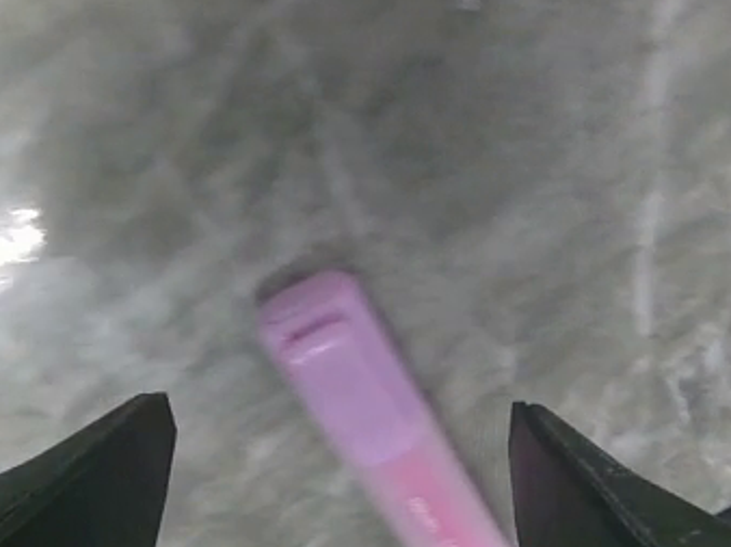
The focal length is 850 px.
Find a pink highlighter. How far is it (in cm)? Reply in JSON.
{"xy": [388, 444], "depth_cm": 19.4}
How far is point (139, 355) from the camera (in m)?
0.185
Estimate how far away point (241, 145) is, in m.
0.166
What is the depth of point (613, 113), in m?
0.180
